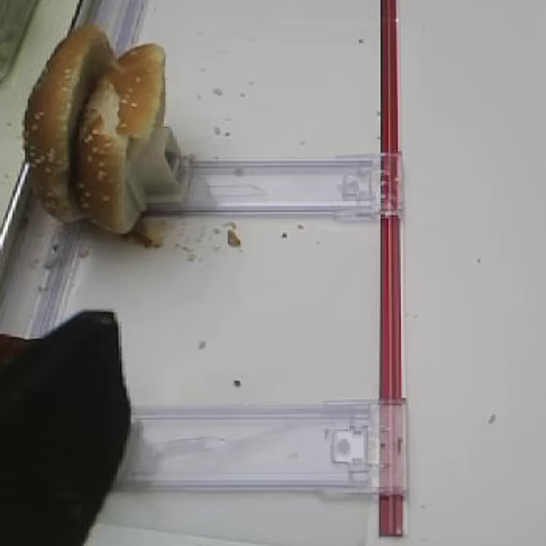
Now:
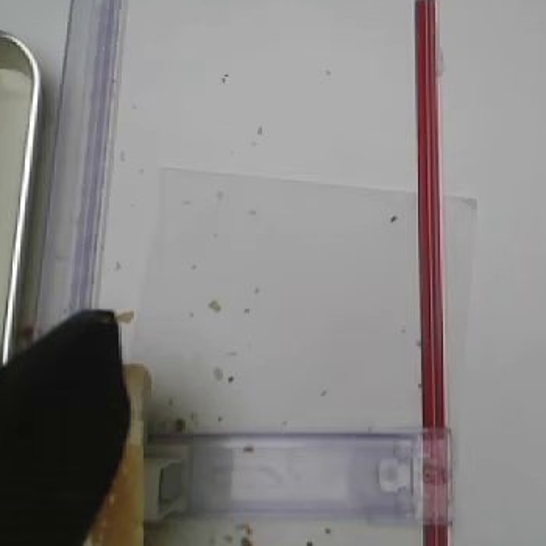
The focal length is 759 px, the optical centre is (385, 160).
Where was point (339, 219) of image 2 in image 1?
[318, 42]
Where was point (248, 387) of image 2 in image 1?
[240, 138]
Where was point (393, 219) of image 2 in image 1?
[360, 41]
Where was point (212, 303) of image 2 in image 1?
[216, 90]
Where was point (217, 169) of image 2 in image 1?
[226, 14]
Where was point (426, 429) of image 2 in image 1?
[383, 163]
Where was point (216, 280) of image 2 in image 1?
[219, 76]
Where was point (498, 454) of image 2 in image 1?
[442, 179]
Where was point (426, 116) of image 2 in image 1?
out of view
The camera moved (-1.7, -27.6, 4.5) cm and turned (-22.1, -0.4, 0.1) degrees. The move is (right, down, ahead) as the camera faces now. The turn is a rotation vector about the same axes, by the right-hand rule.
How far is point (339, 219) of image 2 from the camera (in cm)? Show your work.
In image 1: (318, 42)
Lens distortion: small
Corrected for the turn = (318, 42) rotated by (22.1, 0.4, -0.1) degrees = (313, -295)
Disparity in y = -295 - 219 = -514 px
Pixels from centre = -295 - 160 = -455 px
Depth = (focal length * move down - pixels from centre * move ahead) / disparity = (759 * (-27.6) - (-455) * 4.5) / (-514) = (-20948.4 - (-2047.5)) / (-514) = -18900.9 / (-514) = 36.8 cm
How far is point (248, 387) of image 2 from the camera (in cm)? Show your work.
In image 1: (240, 138)
Lens distortion: small
Corrected for the turn = (240, 138) rotated by (22.1, 0.4, -0.1) degrees = (232, -174)
Disparity in y = -174 - 387 = -561 px
Pixels from centre = -174 - 160 = -334 px
Depth = (focal length * move down - pixels from centre * move ahead) / disparity = (759 * (-27.6) - (-334) * 4.5) / (-561) = (-20948.4 - (-1503)) / (-561) = -19445.4 / (-561) = 34.7 cm
